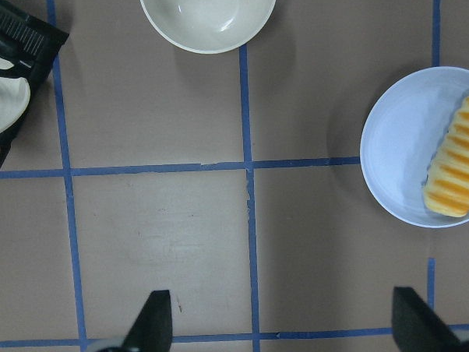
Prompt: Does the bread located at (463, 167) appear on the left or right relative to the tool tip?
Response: right

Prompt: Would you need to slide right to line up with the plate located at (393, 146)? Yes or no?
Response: Yes

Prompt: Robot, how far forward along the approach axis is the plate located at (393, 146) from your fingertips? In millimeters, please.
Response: 317

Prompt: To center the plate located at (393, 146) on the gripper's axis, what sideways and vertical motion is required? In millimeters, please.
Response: 169 to the right, 49 up

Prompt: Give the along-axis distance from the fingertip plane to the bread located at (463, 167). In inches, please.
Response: 10.9

